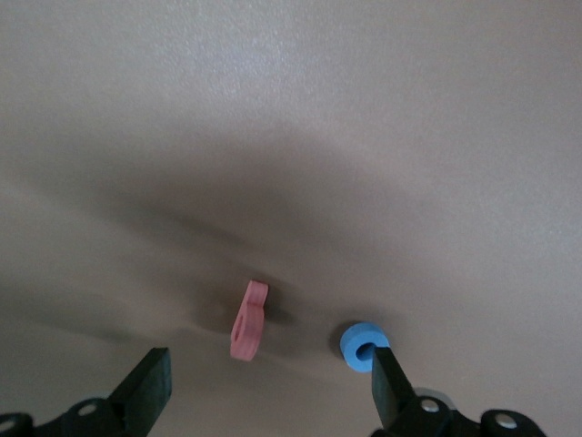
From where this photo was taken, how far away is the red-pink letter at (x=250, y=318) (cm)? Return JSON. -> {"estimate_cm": 15}
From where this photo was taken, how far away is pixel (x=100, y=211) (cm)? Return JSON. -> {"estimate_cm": 15}
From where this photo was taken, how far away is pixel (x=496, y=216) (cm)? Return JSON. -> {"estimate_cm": 17}
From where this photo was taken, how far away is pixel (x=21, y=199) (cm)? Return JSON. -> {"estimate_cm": 14}
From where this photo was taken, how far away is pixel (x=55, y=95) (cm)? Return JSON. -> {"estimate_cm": 13}
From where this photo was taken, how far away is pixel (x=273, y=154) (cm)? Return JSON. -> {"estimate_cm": 15}
